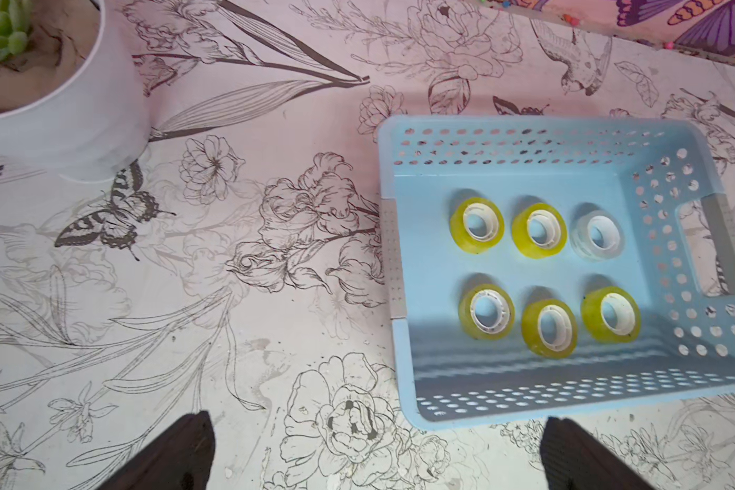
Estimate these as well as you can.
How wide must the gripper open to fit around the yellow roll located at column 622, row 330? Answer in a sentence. Measured across, the yellow roll located at column 622, row 330 comes to 5 centimetres.
